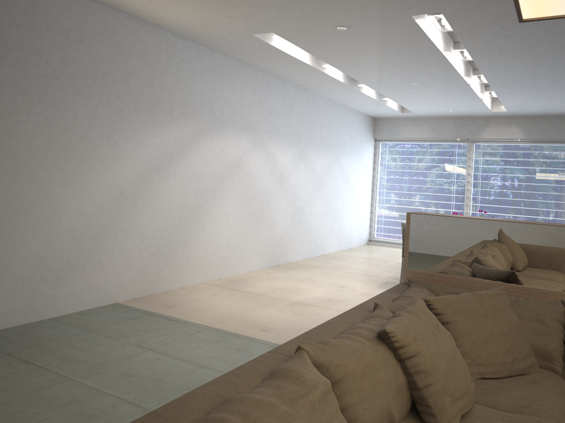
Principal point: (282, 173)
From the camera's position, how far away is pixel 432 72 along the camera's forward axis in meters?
5.64

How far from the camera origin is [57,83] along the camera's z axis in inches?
144

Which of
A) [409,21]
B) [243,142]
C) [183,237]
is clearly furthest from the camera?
[243,142]

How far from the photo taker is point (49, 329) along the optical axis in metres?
3.45

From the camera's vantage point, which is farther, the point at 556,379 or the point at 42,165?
the point at 42,165

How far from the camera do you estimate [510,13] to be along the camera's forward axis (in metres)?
3.65

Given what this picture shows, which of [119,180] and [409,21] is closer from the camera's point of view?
[409,21]

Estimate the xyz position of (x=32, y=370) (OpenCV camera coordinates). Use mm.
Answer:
(-1397, 1106, 2730)

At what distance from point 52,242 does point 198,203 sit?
1690 millimetres

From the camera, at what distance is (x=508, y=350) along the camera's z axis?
2.01 metres

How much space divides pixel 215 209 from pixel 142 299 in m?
1.35

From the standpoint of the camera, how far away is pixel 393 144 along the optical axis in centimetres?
964

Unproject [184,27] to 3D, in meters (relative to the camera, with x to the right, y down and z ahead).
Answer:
(-0.90, -1.34, 4.47)

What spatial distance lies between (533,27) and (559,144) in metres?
5.04

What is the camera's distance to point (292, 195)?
689cm

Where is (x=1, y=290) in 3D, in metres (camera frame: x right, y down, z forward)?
(-1.94, 0.81, 3.37)

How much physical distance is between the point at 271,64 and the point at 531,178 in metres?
5.35

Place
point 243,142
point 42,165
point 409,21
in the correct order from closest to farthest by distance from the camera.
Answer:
1. point 42,165
2. point 409,21
3. point 243,142

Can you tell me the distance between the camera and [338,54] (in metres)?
5.10

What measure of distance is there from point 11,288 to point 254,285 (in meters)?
2.48

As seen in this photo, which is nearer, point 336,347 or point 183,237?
point 336,347

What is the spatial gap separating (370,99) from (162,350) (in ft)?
17.8

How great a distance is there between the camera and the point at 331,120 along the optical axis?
311 inches
